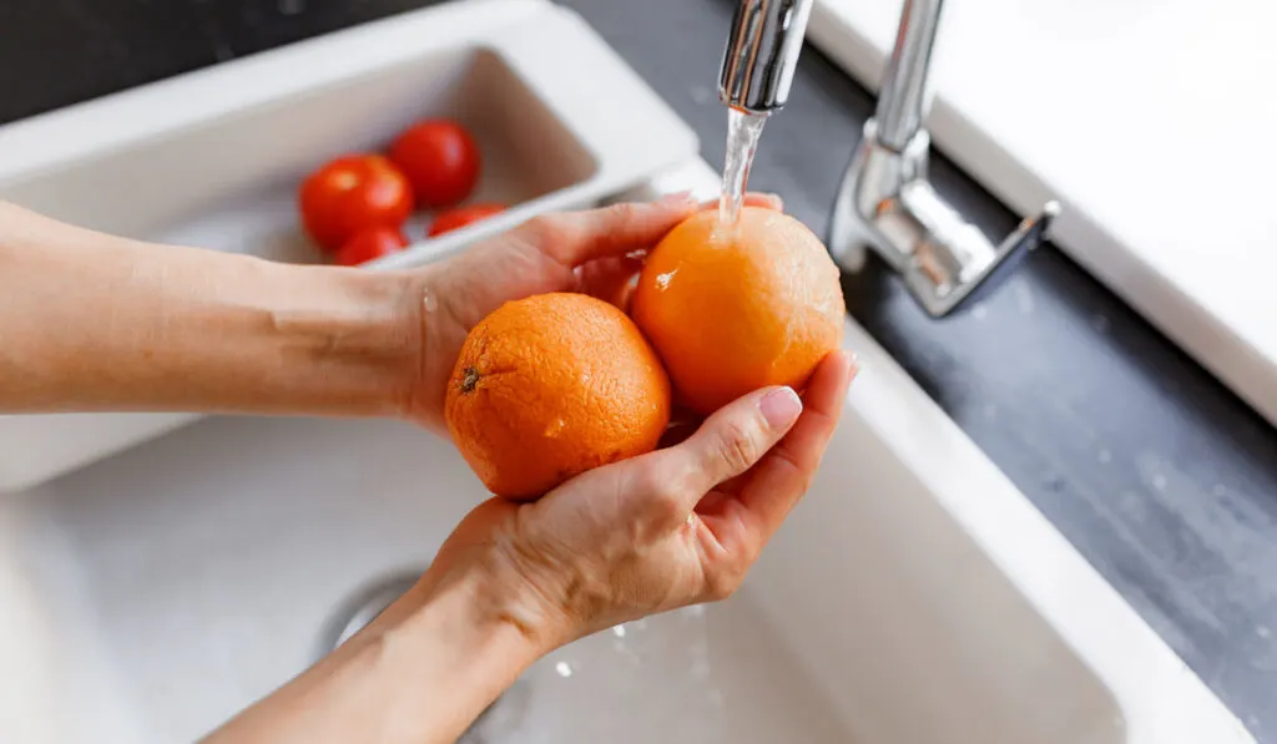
How far does the orange at 554,391 lie from the point of view of this shot? Use a full sentence.
The estimated depth of the orange at 554,391 from the camera is 46.8 centimetres.
Could you tell me the width of the orange at 554,391? Use a full sentence.
For the orange at 554,391, the width is 7.9 centimetres.
real length of the red tomato at 354,198? Use a full sentence.
Measured along its longest side, the red tomato at 354,198 is about 5.8 centimetres.
what is distance of the red tomato at 354,198 to the camera
Use a full sentence.
The red tomato at 354,198 lies at roughly 67.8 centimetres from the camera.
